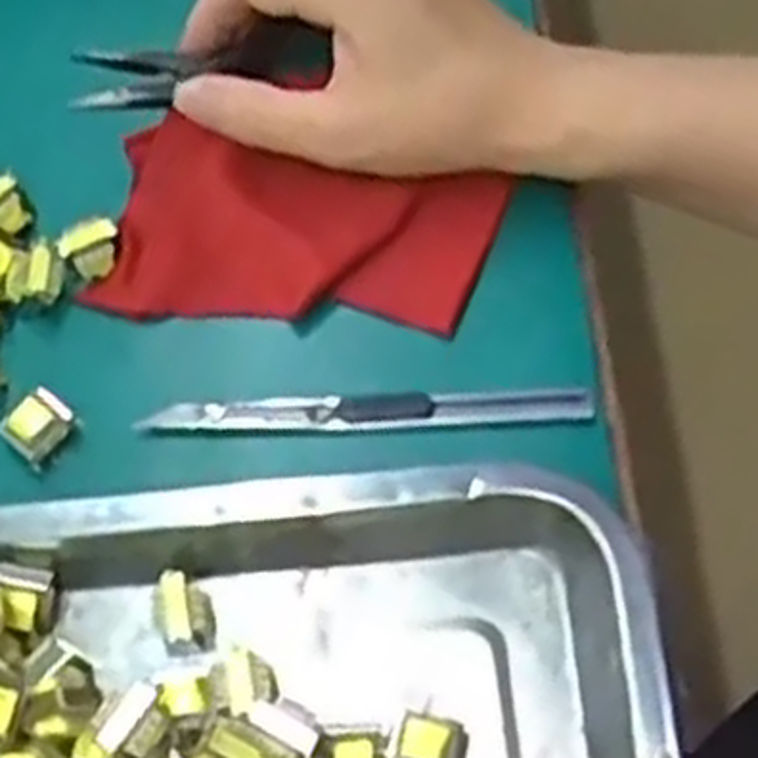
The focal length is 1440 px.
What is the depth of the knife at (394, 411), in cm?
45.6
